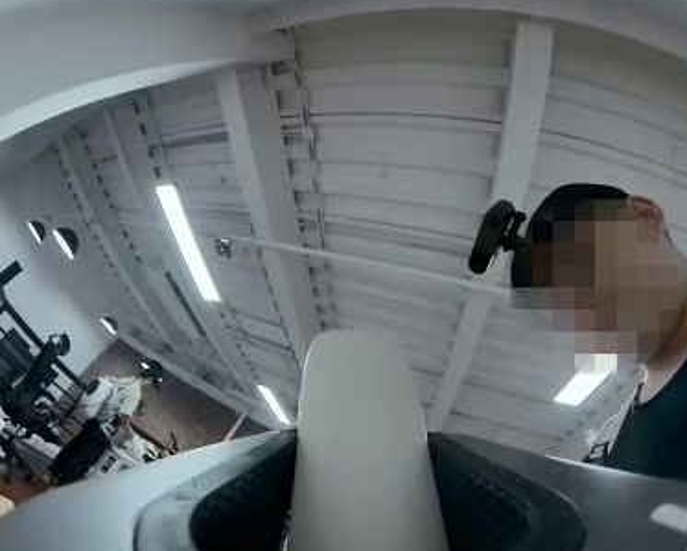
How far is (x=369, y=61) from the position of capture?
56.00 inches

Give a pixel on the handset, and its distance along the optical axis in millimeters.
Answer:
(365, 540), 58 millimeters

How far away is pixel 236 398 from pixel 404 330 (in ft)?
13.759

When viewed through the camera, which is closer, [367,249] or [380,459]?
[380,459]

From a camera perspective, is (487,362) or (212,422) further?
(212,422)

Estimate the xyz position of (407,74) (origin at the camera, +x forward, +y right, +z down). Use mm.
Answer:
(1385, 349, -1141)

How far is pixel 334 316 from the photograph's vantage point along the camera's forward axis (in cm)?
284.2

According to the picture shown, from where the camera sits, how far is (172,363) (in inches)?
202.24

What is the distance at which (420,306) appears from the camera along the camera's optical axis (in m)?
2.265

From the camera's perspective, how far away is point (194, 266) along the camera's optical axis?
7.918 ft

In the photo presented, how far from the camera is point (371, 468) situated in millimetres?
76

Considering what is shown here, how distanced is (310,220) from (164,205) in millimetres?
1211

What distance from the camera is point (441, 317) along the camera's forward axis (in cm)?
223.3

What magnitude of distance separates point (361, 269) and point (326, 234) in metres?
0.412

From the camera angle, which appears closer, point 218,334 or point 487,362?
point 487,362

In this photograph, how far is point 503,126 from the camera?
119.4 cm

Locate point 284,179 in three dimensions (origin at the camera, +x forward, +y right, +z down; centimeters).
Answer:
(201.7, -43.7, -71.3)

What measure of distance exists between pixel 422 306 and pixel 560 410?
188.6 cm
